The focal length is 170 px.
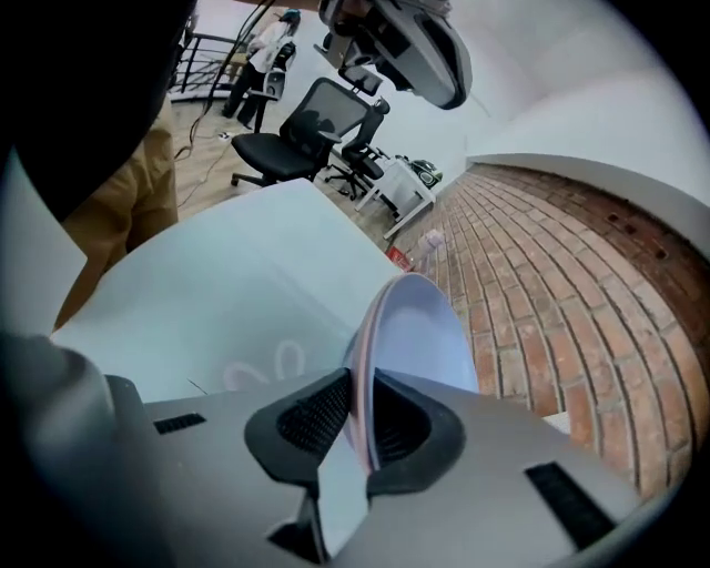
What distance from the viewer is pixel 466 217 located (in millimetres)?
924

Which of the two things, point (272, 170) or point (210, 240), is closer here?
point (210, 240)

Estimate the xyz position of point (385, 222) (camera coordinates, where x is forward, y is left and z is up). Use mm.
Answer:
(2303, -375, 946)

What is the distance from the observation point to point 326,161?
37.92 inches

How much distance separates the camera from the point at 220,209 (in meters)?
0.206

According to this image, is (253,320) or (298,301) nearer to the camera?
(253,320)

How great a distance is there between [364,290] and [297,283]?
5.19 inches

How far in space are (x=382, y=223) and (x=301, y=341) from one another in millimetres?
2265

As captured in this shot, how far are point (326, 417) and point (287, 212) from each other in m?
0.325

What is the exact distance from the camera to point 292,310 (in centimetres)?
22.0

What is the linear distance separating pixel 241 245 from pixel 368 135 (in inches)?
88.36

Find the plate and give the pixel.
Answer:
[417, 327]

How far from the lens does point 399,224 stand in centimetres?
192.5

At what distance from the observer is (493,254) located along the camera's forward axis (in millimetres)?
540

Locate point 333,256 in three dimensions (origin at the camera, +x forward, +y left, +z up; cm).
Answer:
(31.3, 4.9, 6.0)

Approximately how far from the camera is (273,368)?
0.173 m

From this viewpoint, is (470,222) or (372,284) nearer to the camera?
(372,284)

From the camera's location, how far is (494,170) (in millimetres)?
1071
